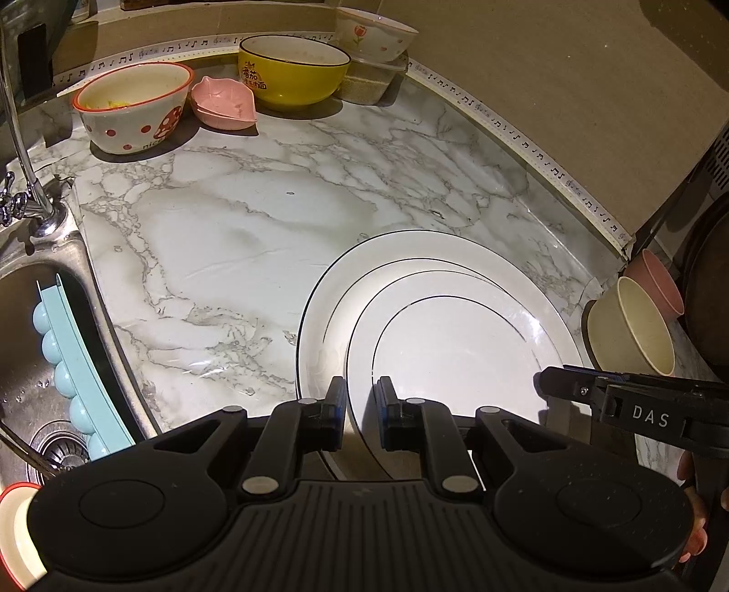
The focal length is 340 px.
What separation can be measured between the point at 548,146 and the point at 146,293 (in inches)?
17.24

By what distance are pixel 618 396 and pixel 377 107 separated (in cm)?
44.9

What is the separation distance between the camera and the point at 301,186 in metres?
0.280

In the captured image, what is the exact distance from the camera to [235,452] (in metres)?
0.078

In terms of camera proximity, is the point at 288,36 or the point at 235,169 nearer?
the point at 235,169

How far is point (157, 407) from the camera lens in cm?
15.4

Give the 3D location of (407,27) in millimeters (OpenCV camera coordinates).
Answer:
(64, -383, 357)

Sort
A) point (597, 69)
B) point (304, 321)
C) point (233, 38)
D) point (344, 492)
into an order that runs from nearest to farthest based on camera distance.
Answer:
point (344, 492) < point (304, 321) < point (597, 69) < point (233, 38)

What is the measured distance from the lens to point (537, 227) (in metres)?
0.374

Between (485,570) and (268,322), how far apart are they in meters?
0.184

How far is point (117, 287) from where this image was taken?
181 millimetres

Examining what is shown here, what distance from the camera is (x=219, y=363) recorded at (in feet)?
0.588

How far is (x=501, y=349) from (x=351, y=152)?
0.248m

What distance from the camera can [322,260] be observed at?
0.792 feet

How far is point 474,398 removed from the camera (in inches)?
7.44

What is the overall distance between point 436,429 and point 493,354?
13.8 centimetres

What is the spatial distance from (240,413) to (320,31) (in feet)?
1.670

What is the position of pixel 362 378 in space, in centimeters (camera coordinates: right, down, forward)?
(0.1, 3.8, 17.2)

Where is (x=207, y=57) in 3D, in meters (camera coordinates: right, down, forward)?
(-0.180, -0.290, 0.294)

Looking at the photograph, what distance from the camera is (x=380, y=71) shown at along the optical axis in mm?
377

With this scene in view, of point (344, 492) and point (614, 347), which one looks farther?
point (614, 347)

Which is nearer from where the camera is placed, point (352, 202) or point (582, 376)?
point (582, 376)

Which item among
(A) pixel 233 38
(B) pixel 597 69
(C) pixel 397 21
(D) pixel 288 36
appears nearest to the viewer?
(B) pixel 597 69
